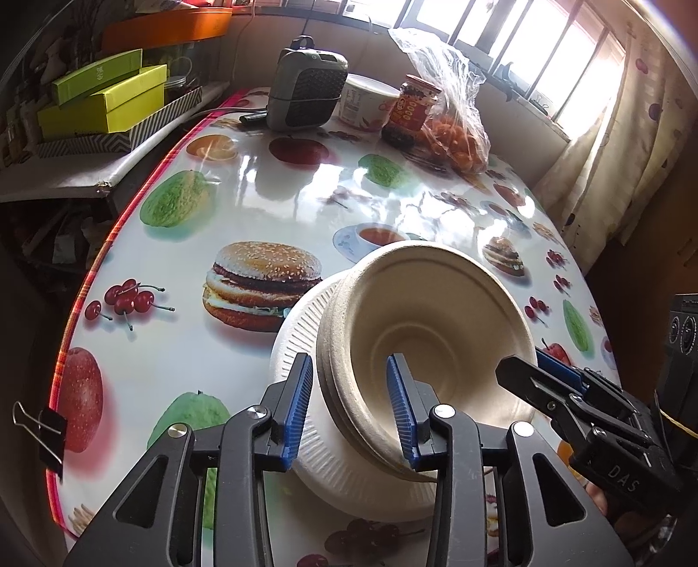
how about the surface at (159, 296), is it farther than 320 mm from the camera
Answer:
no
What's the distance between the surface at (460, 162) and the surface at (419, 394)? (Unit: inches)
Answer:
approx 19.0 in
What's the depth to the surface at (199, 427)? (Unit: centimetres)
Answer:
About 13.3 cm.
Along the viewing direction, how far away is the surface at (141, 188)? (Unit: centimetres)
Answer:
Around 21.9 cm.
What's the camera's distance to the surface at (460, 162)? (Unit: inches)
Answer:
17.0 in from the camera.
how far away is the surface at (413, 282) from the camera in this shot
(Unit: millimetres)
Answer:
The depth is 161 mm.
